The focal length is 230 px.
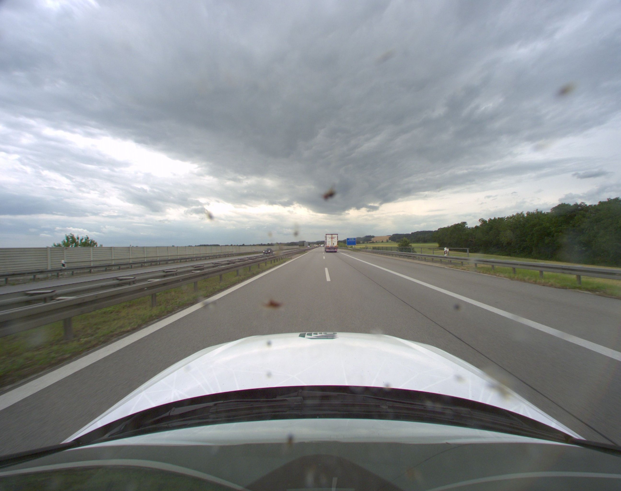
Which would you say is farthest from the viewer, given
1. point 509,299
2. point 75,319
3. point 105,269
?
point 105,269

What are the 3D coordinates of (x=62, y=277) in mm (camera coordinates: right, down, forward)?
(-18224, 2385, 16781)

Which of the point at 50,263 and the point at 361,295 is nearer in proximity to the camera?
the point at 361,295

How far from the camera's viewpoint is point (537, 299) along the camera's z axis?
20.8 ft

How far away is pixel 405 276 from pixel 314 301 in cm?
669

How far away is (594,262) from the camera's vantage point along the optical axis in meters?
69.7

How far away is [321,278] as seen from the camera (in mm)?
10760

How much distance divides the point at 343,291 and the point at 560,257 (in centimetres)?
11013

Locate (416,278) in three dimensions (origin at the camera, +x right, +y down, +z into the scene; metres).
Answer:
(4.65, 1.55, 10.63)

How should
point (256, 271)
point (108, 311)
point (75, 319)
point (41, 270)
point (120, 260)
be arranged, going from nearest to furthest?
point (75, 319)
point (108, 311)
point (256, 271)
point (41, 270)
point (120, 260)

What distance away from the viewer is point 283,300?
665cm

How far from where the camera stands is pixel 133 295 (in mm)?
4912

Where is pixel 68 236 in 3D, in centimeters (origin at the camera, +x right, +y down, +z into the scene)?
(-2452, -77, 2317)

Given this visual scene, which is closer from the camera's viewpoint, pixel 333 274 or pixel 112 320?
pixel 112 320

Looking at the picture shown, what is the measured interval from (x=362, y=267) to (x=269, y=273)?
271 inches

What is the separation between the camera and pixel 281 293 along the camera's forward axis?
7495 mm

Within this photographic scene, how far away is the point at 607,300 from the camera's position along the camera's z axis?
628cm

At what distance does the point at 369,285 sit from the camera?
885 centimetres

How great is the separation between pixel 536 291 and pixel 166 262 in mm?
34111

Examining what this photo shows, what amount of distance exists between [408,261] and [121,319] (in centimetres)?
2130

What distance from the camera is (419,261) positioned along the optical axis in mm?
20521

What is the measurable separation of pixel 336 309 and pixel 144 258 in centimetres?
2821
